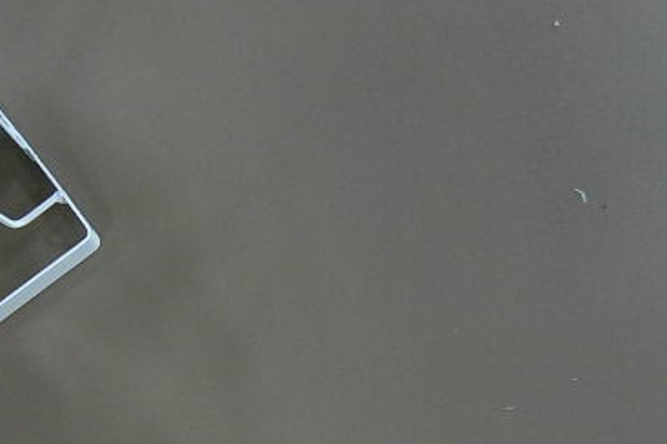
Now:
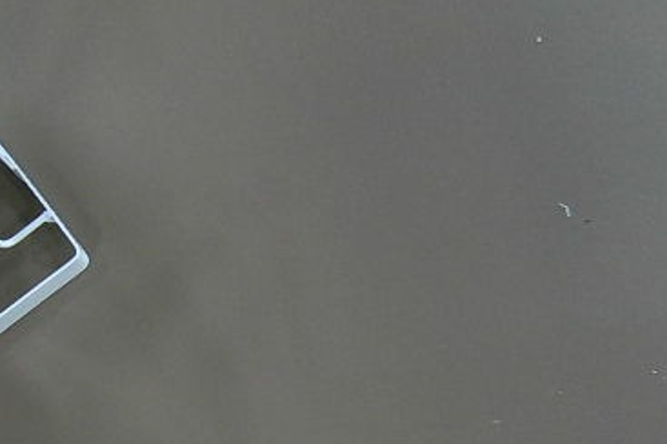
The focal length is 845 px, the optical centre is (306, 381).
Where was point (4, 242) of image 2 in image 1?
[15, 222]
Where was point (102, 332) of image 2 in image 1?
[113, 314]
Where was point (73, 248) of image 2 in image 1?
[84, 229]
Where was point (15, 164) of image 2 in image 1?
[27, 145]
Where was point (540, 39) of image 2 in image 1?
[558, 22]
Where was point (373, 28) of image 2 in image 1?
[389, 10]
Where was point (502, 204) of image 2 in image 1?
[517, 189]
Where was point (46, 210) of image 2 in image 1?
[57, 190]
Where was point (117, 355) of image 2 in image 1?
[127, 337]
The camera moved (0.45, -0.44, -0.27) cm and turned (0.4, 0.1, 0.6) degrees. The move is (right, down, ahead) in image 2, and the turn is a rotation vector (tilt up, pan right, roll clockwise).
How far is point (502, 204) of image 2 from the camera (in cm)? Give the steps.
Same point in image 1: (517, 189)
Lens distortion: small
Without the rotation = (517, 189) rotated by (-0.4, -0.1, -0.6) degrees = (513, 193)
Parallax in x = 513 - 502 = 11 px
Pixels from centre = 513 - 306 = 207 px
Depth = (focal length × move right - pixels from centre × move ahead) / parallax = (845 × 0.45 - 207 × (-0.27)) / 11 = (380.25 - (-55.89)) / 11 = 436.14 / 11 = 39.6 cm
